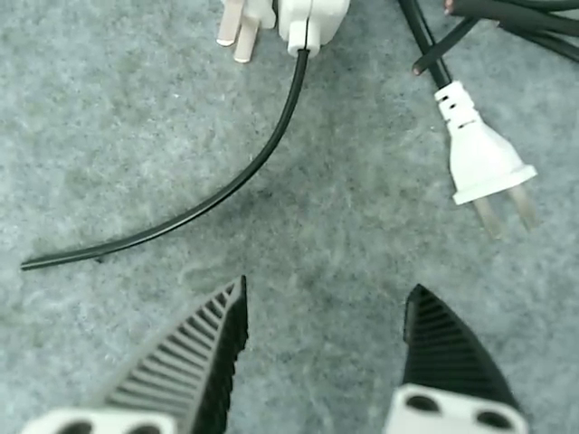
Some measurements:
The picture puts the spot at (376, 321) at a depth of 5 inches.
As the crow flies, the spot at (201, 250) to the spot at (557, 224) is 4 inches.
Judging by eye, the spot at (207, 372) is 3 inches from the camera.
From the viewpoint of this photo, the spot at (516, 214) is 5 inches away.
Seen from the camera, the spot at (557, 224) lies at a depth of 5 inches.
